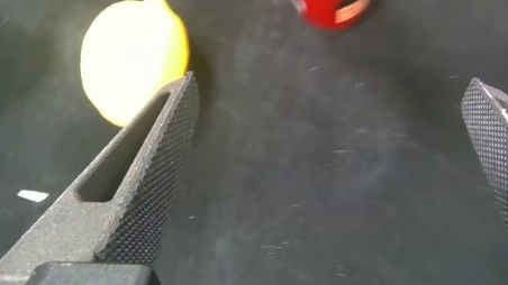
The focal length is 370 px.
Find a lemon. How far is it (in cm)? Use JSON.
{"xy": [134, 48], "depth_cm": 23.1}
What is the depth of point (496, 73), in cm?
26.0
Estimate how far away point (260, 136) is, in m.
0.26
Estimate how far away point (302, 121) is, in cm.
26.2
